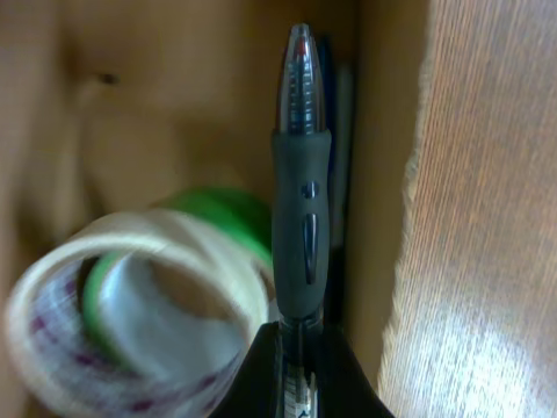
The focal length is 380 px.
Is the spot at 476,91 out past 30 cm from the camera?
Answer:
no
